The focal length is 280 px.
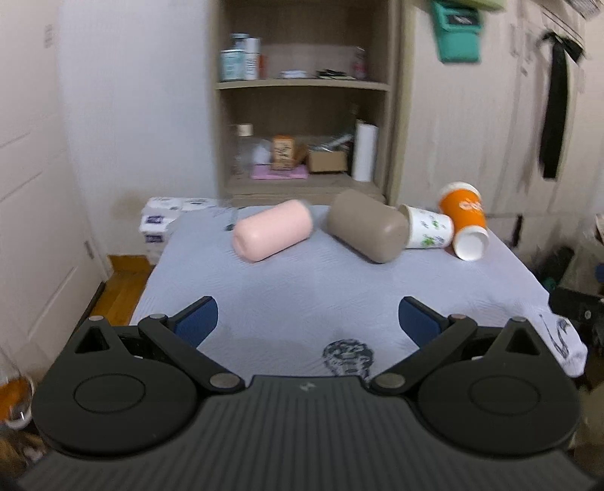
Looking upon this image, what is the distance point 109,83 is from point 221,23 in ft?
2.242

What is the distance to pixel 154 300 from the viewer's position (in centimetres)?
30.4

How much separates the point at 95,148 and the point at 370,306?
1.360m

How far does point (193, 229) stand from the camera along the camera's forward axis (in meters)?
0.450

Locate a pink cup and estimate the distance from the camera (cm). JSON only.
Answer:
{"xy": [273, 235], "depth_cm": 37.2}

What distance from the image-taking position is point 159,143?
1051 millimetres

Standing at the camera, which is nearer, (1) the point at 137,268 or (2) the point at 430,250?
(2) the point at 430,250

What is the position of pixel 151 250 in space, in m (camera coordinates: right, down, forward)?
(-0.571, 0.066, 0.934)

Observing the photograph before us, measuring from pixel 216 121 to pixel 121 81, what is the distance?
2.184 ft

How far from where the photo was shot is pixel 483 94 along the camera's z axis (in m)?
0.609

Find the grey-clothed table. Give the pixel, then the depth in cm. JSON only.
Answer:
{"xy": [302, 287], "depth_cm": 34.1}

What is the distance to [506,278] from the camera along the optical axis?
0.351 m

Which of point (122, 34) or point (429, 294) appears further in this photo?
point (122, 34)

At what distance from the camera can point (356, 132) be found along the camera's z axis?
83.4cm

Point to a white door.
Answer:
[34,189]

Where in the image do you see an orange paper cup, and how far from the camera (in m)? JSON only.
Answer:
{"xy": [465, 223], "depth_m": 0.386}

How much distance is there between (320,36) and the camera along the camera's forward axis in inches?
31.74

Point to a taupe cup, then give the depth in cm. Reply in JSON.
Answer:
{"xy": [366, 230], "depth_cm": 36.8}

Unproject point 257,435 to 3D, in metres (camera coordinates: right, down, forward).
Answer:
(-0.009, 0.038, 0.043)

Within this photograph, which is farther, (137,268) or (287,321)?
(137,268)

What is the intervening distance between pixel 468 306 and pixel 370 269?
14.4cm

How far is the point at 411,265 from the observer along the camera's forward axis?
38.0 centimetres
